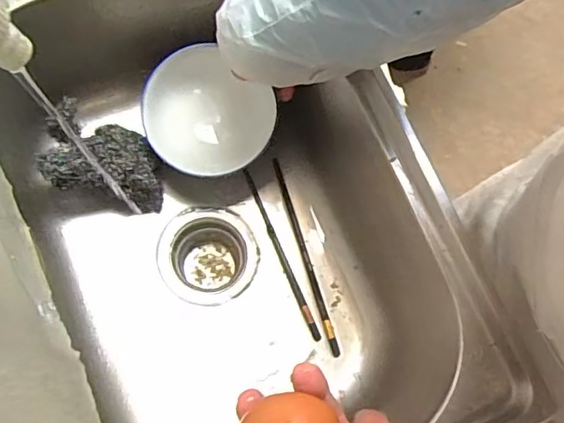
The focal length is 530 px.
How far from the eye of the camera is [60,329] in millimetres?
382

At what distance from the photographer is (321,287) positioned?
0.60m

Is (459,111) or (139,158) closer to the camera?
(139,158)

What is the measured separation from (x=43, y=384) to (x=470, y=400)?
0.31 m

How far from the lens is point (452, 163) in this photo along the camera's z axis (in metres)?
1.37

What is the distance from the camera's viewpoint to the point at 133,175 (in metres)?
0.55

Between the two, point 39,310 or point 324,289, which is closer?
point 39,310

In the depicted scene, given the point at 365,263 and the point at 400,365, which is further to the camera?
the point at 365,263

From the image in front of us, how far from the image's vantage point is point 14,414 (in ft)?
0.95

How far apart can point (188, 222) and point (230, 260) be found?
0.250 ft

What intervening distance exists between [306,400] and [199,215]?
1.183 ft

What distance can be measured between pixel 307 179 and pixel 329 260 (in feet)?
0.33

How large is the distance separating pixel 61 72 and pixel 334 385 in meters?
0.43

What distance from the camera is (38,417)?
0.31 meters

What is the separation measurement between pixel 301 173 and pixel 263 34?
0.23 metres

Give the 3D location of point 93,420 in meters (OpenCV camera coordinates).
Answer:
(-0.128, 0.142, 0.363)

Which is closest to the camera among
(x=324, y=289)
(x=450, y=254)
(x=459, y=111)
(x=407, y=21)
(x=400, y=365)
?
(x=407, y=21)

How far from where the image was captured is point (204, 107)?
0.59m

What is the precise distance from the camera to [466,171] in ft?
4.50

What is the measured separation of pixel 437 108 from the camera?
4.381 ft

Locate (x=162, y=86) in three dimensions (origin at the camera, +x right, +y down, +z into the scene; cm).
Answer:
(-12.5, -13.1, 56.0)

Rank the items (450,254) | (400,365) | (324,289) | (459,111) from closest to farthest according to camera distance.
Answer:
(450,254), (400,365), (324,289), (459,111)

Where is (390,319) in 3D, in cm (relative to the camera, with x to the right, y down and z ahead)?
(11.9, 11.8, 57.7)
